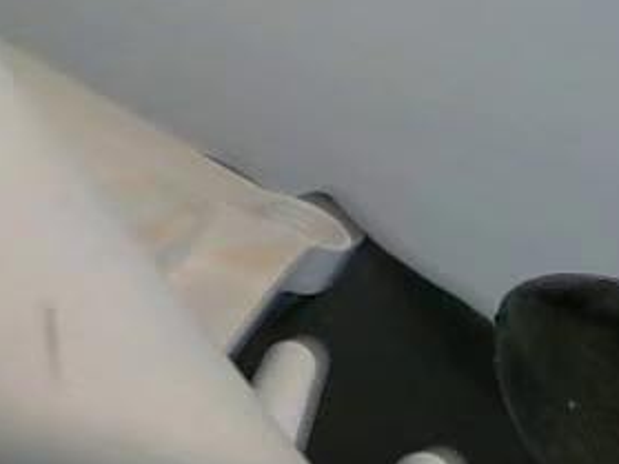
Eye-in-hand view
Find the depth of the spot at <183, 409>. Measure in millimetres. Leave out the unit.

62

Please report the distance between the lens and the spot at <569, 367>. Measure in millimetres. Leave out the unit.

89

How far from the spot at <136, 396> is the spot at <569, 367> (millimetres)? Leave out the unit.

46

i need the depth for the spot at <160, 456>
Measure in millimetres. Leave out the unit.

60

